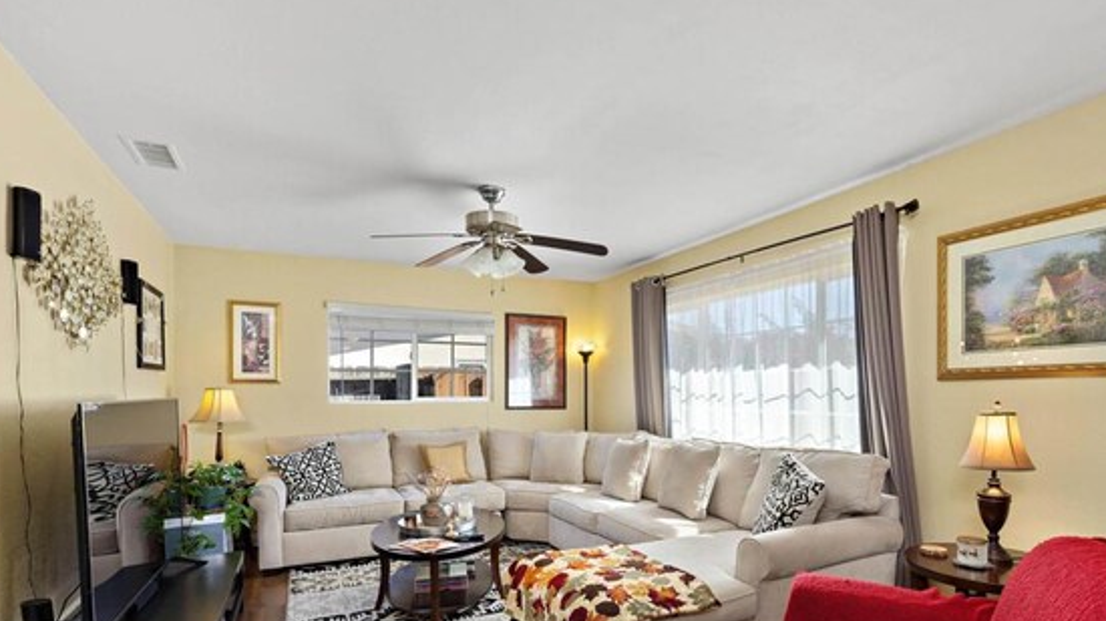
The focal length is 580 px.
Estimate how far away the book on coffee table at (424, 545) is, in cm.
299.0
